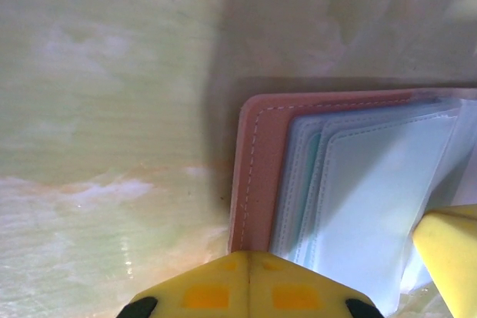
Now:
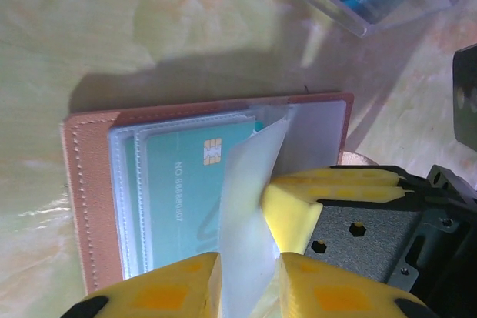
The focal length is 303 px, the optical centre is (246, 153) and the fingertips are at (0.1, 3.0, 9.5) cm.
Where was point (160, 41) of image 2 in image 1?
[355, 14]
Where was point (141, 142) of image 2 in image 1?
[326, 141]
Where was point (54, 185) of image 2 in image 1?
[212, 197]
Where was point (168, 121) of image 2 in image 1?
[358, 113]
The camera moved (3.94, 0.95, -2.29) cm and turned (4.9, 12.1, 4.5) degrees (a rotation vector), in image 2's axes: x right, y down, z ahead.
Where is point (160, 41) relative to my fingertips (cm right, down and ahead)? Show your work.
Same point in image 1: (355, 14)
Lens distortion: small
Without the rotation = (355, 14) rotated by (-4.9, -12.1, -4.5) degrees = (275, 45)
Shift in x = 275 - 160 = 115 px
Pixels from centre = 275 - 246 = 29 px
Depth = (focal length × move right - pixels from centre × move ahead) / shift = (303 × 3.94 - 29 × (-2.29)) / 115 = (1193.82 - (-66.41)) / 115 = 1260.23 / 115 = 11.0 cm
Right of the camera = (x - centre x) × depth / focal length = (160 - 246) × 11.0 / 303 = -3.1 cm
Down from the camera = (y - centre y) × depth / focal length = (41 - 153) × 11.0 / 303 = -4.1 cm
Offset = (right, down, depth) - fingertips = (-3.1, -4.1, 11.0) - (0.1, 3.0, 9.5) = (-3.2, -7.1, 1.5) cm
Between the fingers? no
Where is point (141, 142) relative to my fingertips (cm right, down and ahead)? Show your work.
Same point in image 1: (326, 141)
Lens distortion: small
Without the rotation = (326, 141) rotated by (-4.9, -12.1, -4.5) degrees = (260, 163)
Shift in x = 260 - 141 = 119 px
Pixels from centre = 260 - 246 = 14 px
Depth = (focal length × move right - pixels from centre × move ahead) / shift = (303 × 3.94 - 14 × (-2.29)) / 119 = (1193.82 - (-32.06)) / 119 = 1225.88 / 119 = 10.3 cm
Right of the camera = (x - centre x) × depth / focal length = (141 - 246) × 10.3 / 303 = -3.6 cm
Down from the camera = (y - centre y) × depth / focal length = (142 - 153) × 10.3 / 303 = -0.4 cm
Offset = (right, down, depth) - fingertips = (-3.6, -0.4, 10.3) - (0.1, 3.0, 9.5) = (-3.7, -3.4, 0.8) cm
Between the fingers? no
